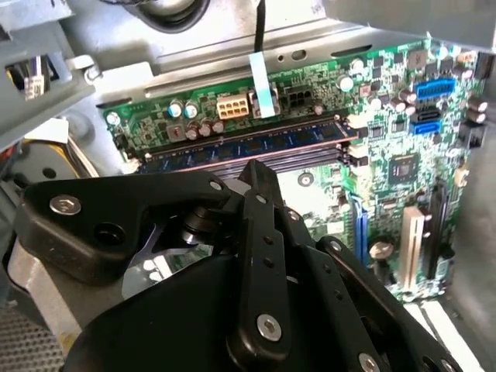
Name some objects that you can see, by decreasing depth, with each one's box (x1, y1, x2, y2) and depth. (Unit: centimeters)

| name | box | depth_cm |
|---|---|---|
| blue RAM module | [353, 200, 369, 267] | 23.0 |
| green computer motherboard | [102, 40, 493, 301] | 20.4 |
| blue RAM module | [410, 121, 442, 136] | 20.1 |
| blue RAM module | [415, 78, 456, 100] | 18.8 |
| black cable | [41, 56, 50, 92] | 17.9 |
| black cable | [124, 0, 210, 34] | 17.9 |
| blue RAM module | [138, 121, 357, 174] | 17.8 |
| black cable | [254, 0, 266, 53] | 17.2 |
| black cable | [16, 63, 31, 78] | 16.2 |

